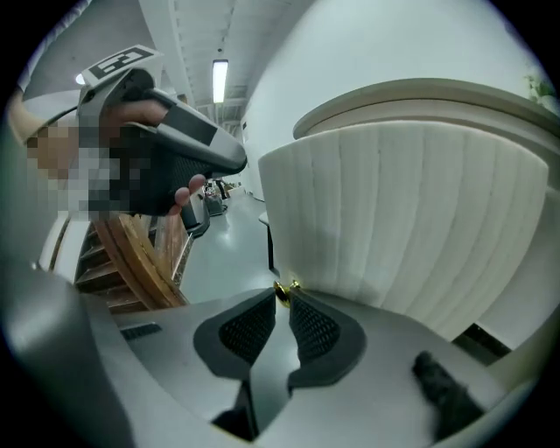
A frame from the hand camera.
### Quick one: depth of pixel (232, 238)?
154.6 cm

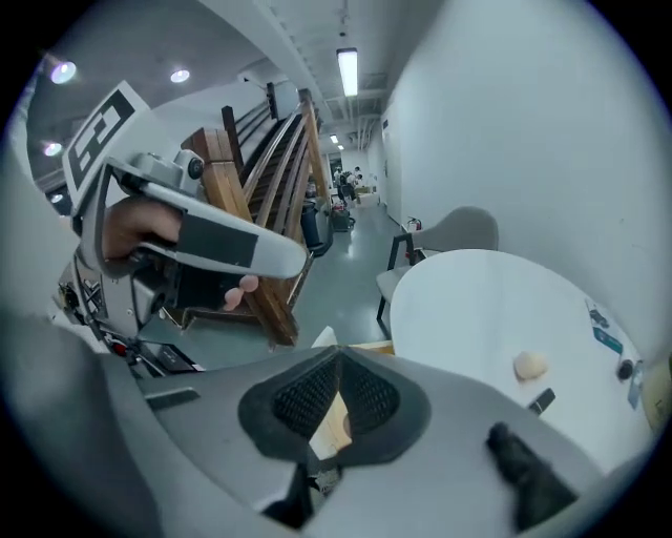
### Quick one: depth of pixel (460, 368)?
17.0 cm

